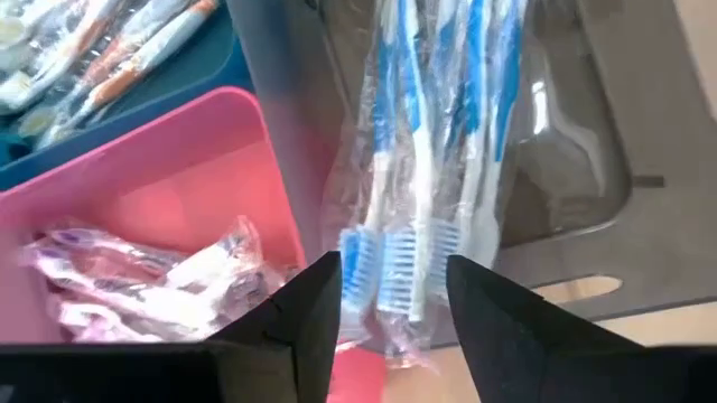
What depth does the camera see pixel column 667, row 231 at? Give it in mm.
around 164 mm

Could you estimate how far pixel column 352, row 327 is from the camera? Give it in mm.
around 122 mm

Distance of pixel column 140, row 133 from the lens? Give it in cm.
around 17.3 cm

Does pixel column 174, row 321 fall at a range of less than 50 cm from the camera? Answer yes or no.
yes

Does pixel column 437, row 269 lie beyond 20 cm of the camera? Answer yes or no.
no

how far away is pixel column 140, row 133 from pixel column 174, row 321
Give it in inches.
around 4.1 in

